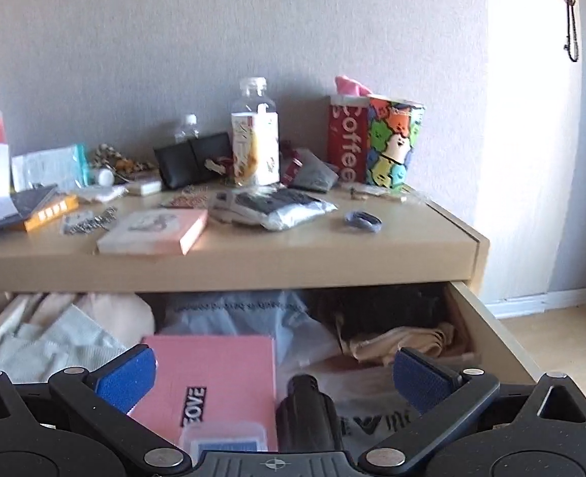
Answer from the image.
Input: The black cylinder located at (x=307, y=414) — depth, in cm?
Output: 27.4 cm
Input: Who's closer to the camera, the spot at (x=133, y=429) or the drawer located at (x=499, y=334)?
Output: the spot at (x=133, y=429)
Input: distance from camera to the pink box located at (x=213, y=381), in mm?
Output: 317 mm
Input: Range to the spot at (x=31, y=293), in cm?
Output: 36.7 cm
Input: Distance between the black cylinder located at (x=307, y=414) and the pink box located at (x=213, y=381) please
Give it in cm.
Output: 9.4 cm
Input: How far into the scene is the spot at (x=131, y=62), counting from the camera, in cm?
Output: 63.6 cm
